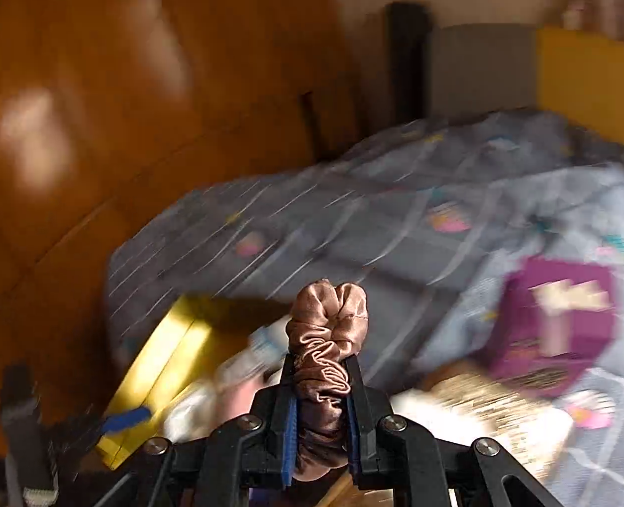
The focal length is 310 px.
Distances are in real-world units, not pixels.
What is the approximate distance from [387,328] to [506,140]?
0.53 m

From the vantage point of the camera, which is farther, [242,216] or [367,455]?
[242,216]

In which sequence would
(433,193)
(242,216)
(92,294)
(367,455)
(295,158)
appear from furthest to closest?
(295,158) → (92,294) → (242,216) → (433,193) → (367,455)

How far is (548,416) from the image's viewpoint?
13.5 centimetres

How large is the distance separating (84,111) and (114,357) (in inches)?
27.63

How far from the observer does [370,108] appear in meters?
1.34

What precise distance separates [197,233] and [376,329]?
542mm

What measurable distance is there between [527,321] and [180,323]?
0.45m

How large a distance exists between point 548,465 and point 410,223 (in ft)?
1.35

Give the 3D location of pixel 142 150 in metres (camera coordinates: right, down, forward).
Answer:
(-0.523, -0.331, 0.805)

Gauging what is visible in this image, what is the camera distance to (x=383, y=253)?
45.7cm

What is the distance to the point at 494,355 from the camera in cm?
20.9

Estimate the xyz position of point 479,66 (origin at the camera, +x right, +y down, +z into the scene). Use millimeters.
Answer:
(480, -563, 676)

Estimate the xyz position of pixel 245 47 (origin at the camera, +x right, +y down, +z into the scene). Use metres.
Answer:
(-0.241, -0.748, 0.902)

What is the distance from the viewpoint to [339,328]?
113 mm

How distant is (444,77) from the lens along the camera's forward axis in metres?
0.78

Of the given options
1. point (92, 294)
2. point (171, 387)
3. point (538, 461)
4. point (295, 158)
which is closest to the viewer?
point (538, 461)

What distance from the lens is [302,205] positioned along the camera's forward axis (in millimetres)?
654

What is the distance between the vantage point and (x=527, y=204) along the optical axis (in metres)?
0.41

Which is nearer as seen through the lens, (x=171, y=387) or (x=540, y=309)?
(x=540, y=309)

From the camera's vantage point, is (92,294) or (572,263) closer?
(572,263)

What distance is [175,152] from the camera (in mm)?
885

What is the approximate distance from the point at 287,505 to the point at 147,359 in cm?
29.0
